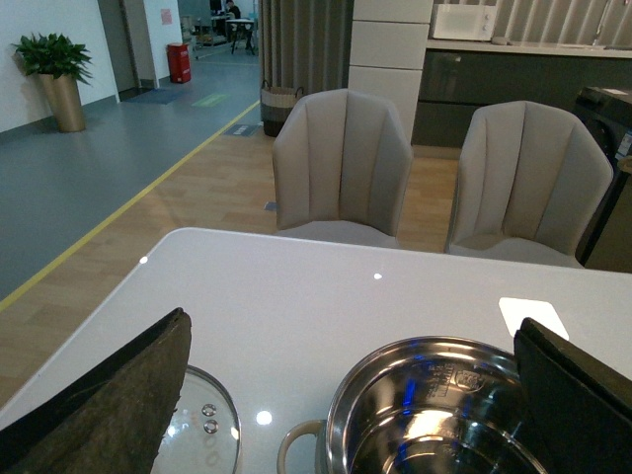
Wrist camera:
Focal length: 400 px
the pot at (x=433, y=405) sideways distance from gripper (centimeters; count left as positive) = -11.2
fingertip plane to the pot at (x=433, y=405) (centimeters) = 18.6
